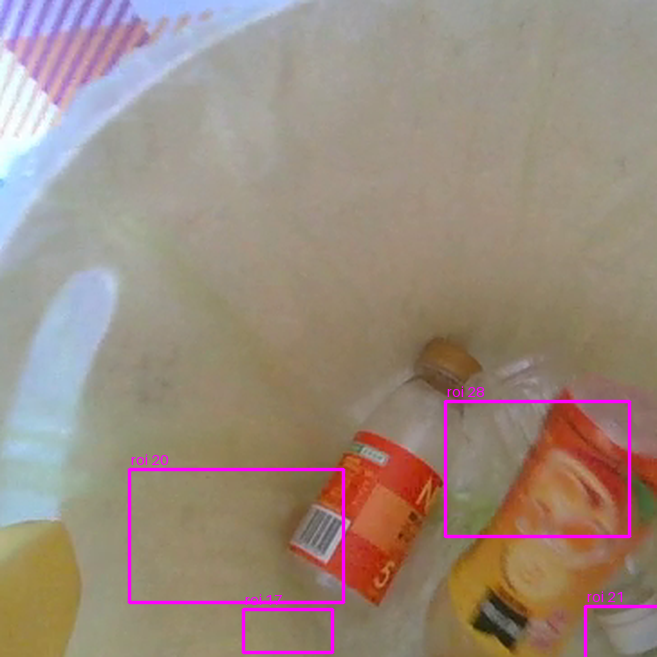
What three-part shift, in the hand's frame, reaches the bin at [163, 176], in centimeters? left 6.6 cm, up 0.7 cm and forward 14.1 cm
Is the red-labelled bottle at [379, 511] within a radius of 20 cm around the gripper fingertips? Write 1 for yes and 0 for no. 0
